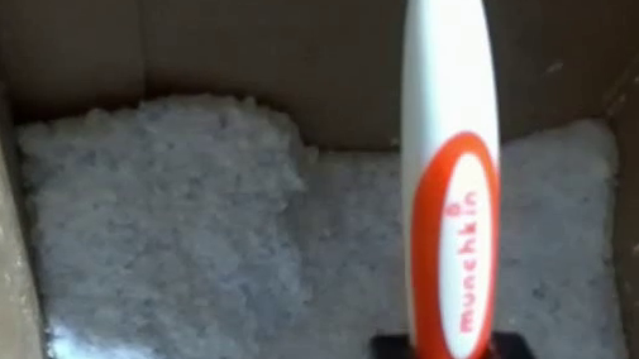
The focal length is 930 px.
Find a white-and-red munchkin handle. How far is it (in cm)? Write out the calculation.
Position in the image: (449, 92)
Opposite edges: (404, 197), (499, 197)
Size in the image = 499 - 404 = 95 px
Physical size: about 1.5 cm
Distance = focal length * physical size / size in the image = 930 * 1.5 / 95 = 14.7 cm
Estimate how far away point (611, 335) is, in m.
0.249
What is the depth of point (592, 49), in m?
0.210
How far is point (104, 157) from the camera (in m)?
0.200
